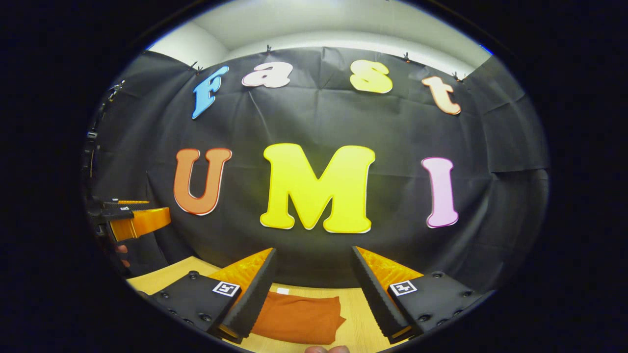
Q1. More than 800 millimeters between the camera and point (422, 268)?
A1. no

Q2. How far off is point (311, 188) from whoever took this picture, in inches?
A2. I'd say 18.2 inches.

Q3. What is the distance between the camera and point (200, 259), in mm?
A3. Around 520 millimeters.

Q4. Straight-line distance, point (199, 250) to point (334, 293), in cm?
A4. About 61.1 centimeters, straight-line.

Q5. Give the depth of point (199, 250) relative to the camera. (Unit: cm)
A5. Estimated at 49.3 centimeters.

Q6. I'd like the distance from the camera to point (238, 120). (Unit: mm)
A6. Roughly 516 millimeters.

